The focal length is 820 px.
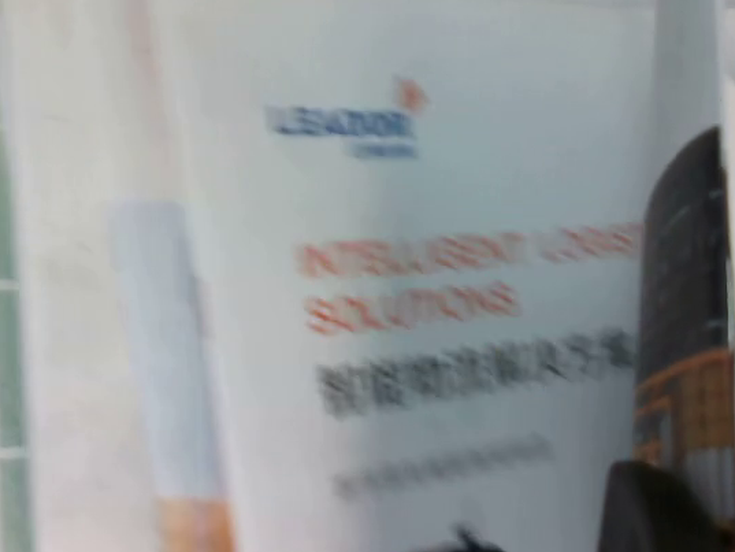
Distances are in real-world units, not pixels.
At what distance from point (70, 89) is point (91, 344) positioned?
5.8 centimetres

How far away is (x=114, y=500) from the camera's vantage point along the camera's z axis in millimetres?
166

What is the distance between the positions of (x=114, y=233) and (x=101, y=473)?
0.167 ft

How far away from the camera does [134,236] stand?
18.0 cm

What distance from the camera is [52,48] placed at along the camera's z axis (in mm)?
186

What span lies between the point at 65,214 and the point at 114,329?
0.027m

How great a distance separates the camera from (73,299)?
17.4 cm

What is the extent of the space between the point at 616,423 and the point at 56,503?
12.8 cm

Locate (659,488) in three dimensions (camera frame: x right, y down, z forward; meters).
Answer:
(0.035, 0.026, 0.102)

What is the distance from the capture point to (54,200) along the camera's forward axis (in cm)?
17.7

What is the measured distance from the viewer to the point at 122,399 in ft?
0.561

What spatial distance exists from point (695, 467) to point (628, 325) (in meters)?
0.104

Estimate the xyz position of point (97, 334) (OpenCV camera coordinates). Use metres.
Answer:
(-0.057, 0.012, 0.173)

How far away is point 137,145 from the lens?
0.185 m

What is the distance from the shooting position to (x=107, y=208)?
18.0 cm

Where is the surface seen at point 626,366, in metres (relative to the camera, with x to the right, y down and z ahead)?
(0.063, 0.022, 0.207)

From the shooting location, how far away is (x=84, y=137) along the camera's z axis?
183 mm

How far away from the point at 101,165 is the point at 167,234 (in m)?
0.021
